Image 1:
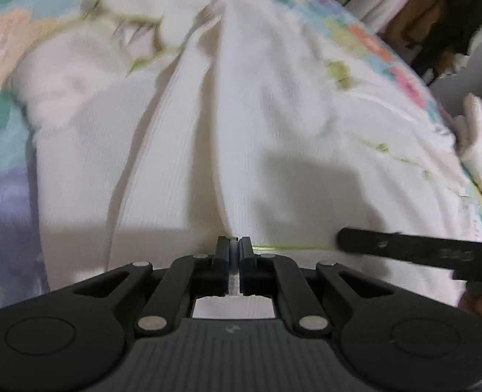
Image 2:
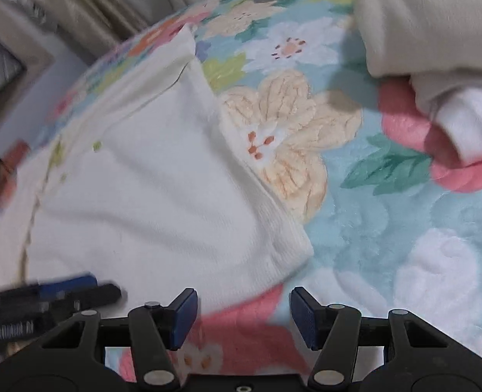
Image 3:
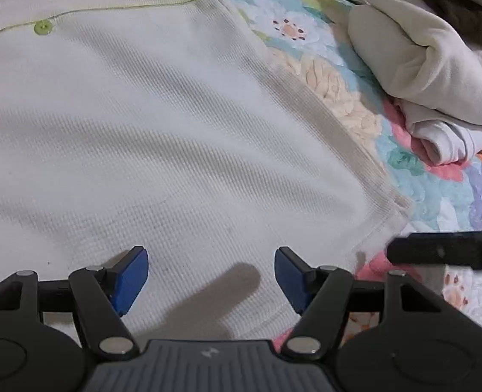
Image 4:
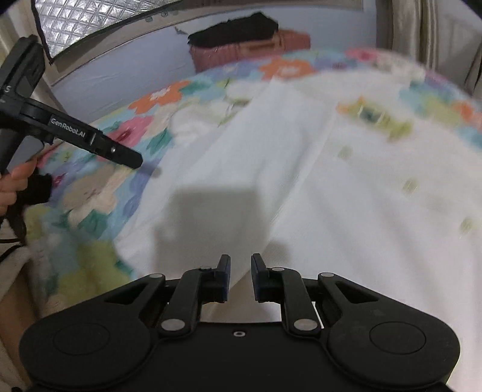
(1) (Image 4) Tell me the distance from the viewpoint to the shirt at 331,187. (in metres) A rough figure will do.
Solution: 0.26
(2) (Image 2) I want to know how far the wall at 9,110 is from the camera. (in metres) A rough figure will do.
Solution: 1.04
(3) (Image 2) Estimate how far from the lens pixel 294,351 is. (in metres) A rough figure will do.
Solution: 0.14
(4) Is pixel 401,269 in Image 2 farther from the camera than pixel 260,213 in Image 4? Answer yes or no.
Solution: No.
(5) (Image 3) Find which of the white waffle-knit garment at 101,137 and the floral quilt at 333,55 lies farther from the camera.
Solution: floral quilt
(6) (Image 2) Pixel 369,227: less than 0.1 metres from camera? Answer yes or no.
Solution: No.
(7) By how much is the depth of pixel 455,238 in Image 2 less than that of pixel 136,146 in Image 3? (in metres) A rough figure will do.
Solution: 0.05
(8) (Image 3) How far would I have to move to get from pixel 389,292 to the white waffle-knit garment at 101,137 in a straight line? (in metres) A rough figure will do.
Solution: 0.17
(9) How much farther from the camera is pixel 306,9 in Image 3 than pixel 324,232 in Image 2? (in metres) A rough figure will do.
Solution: 0.27
